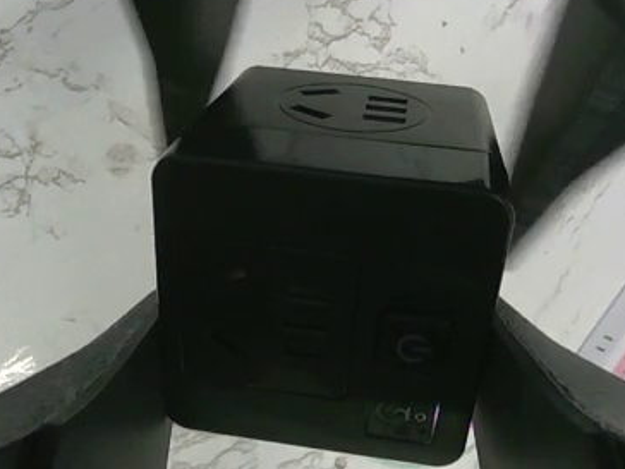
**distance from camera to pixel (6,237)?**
About 9.6 inches

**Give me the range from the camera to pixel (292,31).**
About 11.5 inches

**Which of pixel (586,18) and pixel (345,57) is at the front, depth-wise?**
Pixel (586,18)

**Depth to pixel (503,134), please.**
About 16.4 inches

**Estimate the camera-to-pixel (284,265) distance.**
About 4.4 inches

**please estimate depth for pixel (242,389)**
About 5.0 inches

